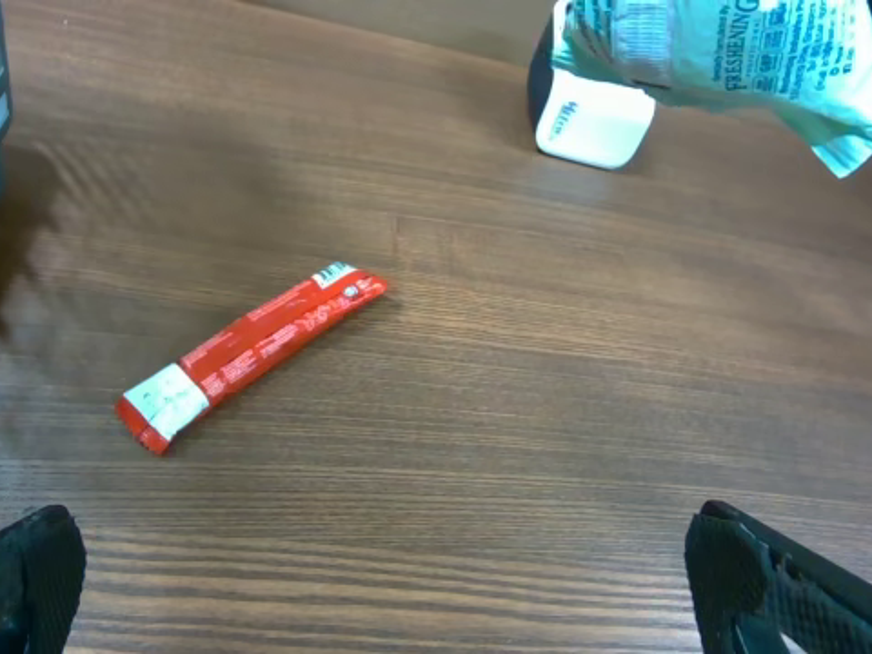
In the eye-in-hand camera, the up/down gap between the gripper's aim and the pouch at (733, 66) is 2.7 in up.
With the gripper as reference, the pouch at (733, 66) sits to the right.
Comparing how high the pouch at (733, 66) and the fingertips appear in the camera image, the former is higher.
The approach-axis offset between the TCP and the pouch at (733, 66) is 2.5 in.
